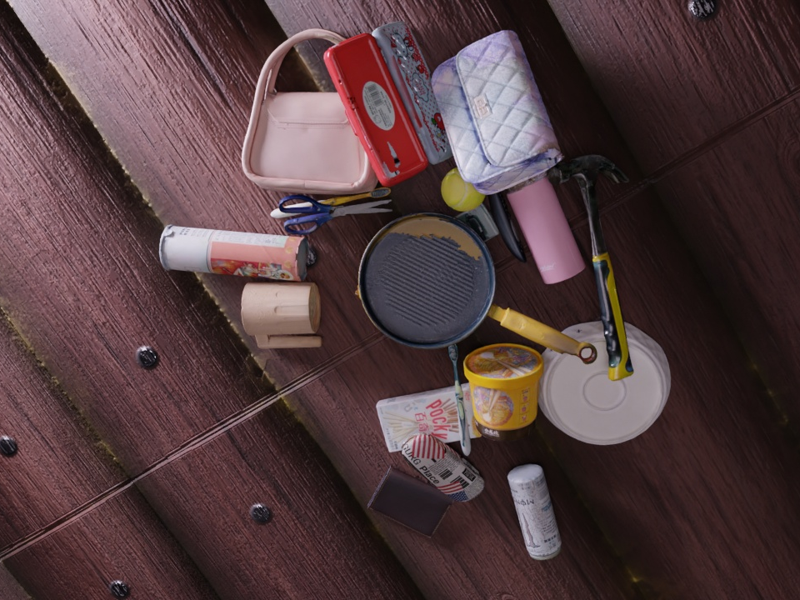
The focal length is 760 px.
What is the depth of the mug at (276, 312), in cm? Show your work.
Edge pixels: (240, 314), (321, 314)
Physical size: about 12.5 cm
Size in pixels = 321 - 240 = 81 px
Depth = focal length * physical size / size in pixels = 760 * 12.5 / 81 = 117.3 cm
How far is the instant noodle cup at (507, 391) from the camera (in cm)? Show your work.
Edge pixels: (502, 343), (502, 439)
Physical size: about 14.5 cm
Size in pixels = 439 - 343 = 96 px
Depth = focal length * physical size / size in pixels = 760 * 14.5 / 96 = 114.8 cm
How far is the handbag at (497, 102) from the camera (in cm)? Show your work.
Edge pixels: (468, 45), (520, 184)
Physical size: about 20.0 cm
Size in pixels = sqrt((520 - 468)^2 + (184 - 45)^2) = 148 px
Depth = focal length * physical size / size in pixels = 760 * 20.0 / 148 = 102.7 cm
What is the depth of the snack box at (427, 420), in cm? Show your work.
Edge pixels: (381, 428), (472, 410)
Physical size: about 15.0 cm
Size in pixels = sqrt((472 - 381)^2 + (428 - 410)^2) = 93 px
Depth = focal length * physical size / size in pixels = 760 * 15.0 / 93 = 122.6 cm
